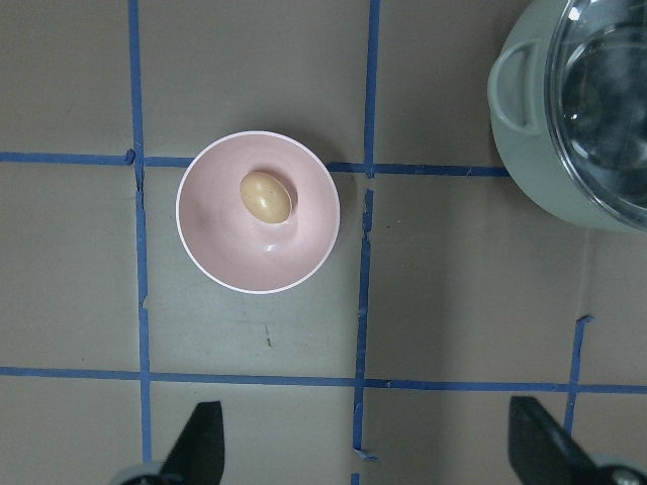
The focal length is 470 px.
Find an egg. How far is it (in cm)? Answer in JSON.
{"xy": [264, 194], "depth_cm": 45.0}
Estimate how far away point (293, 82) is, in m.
0.474
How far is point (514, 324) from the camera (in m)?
0.513
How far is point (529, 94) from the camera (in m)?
0.371
